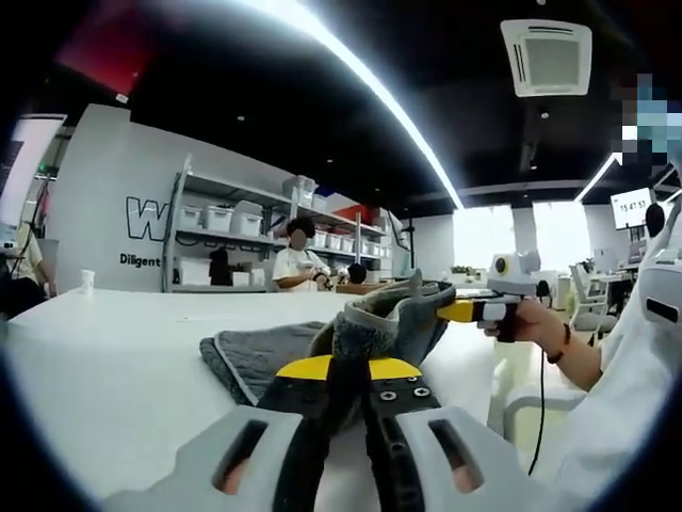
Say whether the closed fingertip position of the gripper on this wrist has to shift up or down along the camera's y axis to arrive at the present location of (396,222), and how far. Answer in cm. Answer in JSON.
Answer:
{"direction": "up", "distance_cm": 38.7}

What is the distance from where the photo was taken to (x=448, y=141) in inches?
114.11

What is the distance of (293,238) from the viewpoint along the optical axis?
74.23 inches

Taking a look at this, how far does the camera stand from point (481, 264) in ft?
15.74

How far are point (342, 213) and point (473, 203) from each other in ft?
10.87

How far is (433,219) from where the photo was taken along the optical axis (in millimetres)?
5570

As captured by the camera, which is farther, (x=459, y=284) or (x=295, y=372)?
(x=459, y=284)

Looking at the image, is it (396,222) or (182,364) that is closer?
(182,364)

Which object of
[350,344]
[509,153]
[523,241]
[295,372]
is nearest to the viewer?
[295,372]

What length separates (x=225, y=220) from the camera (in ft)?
6.73

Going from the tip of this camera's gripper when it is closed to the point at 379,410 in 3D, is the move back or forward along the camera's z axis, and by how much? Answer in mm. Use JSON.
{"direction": "back", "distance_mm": 63}

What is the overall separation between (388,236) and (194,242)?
4.08 m

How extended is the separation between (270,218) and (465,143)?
10.637 feet

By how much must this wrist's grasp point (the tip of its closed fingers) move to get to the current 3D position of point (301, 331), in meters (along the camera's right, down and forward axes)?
(-0.074, 0.083, 0.252)

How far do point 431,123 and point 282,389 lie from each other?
10.776ft

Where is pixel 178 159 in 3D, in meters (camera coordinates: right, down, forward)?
(-2.066, -1.184, 2.050)

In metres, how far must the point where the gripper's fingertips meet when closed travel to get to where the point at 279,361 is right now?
0.16

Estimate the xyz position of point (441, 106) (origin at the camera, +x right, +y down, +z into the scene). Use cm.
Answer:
(119.3, -182.9, 214.8)

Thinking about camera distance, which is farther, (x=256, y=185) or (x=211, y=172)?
(x=256, y=185)

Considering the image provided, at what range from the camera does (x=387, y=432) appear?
5.0 centimetres

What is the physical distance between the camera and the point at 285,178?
3.52m

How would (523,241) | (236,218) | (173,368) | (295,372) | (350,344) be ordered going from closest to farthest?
(295,372)
(350,344)
(173,368)
(236,218)
(523,241)

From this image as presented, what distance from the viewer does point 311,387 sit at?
0.246ft

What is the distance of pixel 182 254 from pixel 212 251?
41.4 centimetres

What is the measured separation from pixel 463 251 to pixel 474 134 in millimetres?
3156

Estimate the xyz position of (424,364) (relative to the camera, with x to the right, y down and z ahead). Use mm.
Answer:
(115, 157, 283)

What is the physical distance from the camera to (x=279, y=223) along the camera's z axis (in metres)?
3.28
